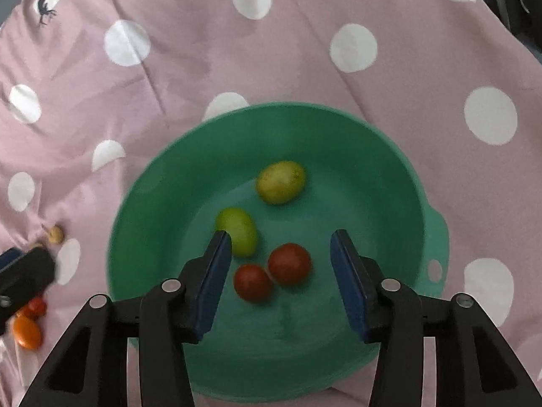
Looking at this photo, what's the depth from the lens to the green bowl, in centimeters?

The camera is 15.1 centimeters from the green bowl.

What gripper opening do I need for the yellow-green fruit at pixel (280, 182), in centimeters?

Close to 4.4 centimeters.

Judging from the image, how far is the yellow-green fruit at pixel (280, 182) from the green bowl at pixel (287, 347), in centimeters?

13.2 centimeters

